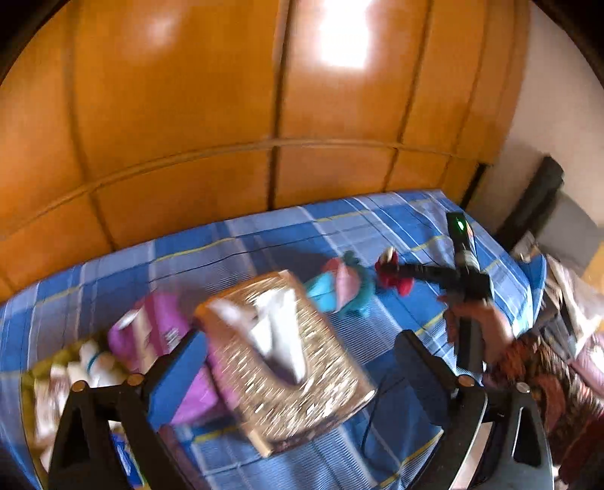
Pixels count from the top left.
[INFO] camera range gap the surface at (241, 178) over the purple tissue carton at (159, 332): 12 inches
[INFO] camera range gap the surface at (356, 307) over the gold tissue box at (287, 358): 6 inches
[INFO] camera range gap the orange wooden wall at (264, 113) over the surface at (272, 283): 5 inches
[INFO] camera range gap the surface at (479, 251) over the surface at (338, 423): 15 inches
